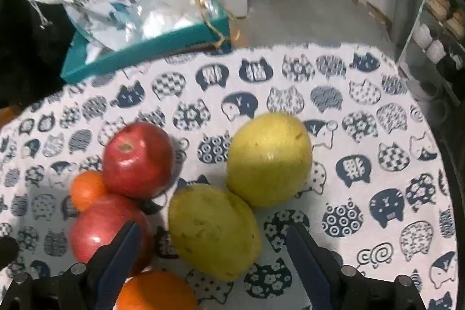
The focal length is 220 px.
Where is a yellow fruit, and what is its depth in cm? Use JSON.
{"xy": [268, 169], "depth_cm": 15.0}
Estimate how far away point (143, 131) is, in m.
0.175
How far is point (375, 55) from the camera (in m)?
0.208
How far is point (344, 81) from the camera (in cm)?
21.6
